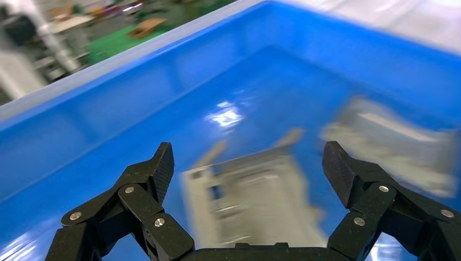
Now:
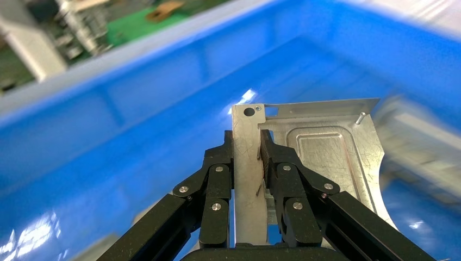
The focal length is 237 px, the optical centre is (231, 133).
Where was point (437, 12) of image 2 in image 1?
[400, 14]
